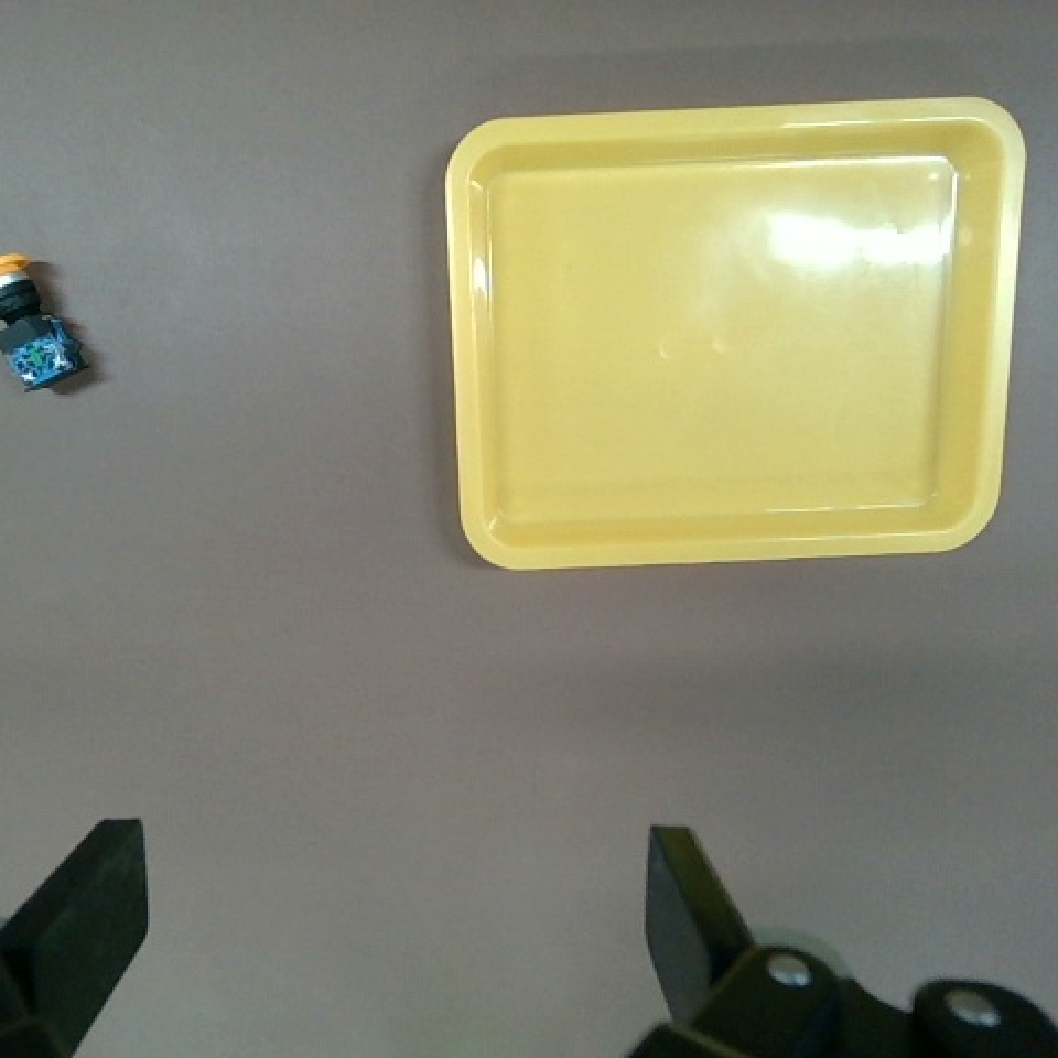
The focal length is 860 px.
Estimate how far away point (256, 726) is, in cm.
58.7
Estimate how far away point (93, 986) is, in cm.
12.7
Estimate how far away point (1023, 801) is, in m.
0.591
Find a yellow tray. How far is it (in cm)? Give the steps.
Location: (732, 318)
Opposite edges: (455, 346), (1010, 321)
Apparent size = √((1010 − 455)² + (346 − 321)²) = 556 px
True size ≈ 33.3 cm
Distance from the camera = focal length × true size ÷ apparent size = 860 × 33.3 ÷ 556 = 51.5 cm
